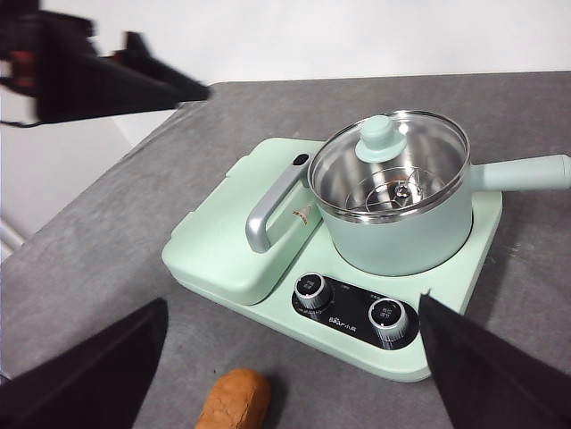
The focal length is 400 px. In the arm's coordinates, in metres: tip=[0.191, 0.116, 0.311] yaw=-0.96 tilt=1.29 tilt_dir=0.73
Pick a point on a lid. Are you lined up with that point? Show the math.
Lid: pixel (389, 167)
Where the gripper would land if lowered straight down: below the image
Gap right in the image: about 0.048 m
Gap up in the image: about 0.247 m
Image right, in the arm's axes = (cos(yaw), sin(yaw)) = (cos(-0.96), sin(-0.96)) = (0.574, -0.819)
Image up, in the arm's axes = (-sin(yaw), cos(yaw)) = (0.819, 0.574)
Move = gap right * image right + gap up * image up = 0.048 * (0.574, -0.819) + 0.247 * (0.819, 0.574) = (0.230, 0.102) m
New position = tip + move = (0.191, 0.116) + (0.230, 0.102) = (0.421, 0.218) m
Distance to move = sqrt(0.230^2 + 0.102^2) = 0.252 m
Lined up (within 0.02 m)? 0.252 >= 0.02, so no
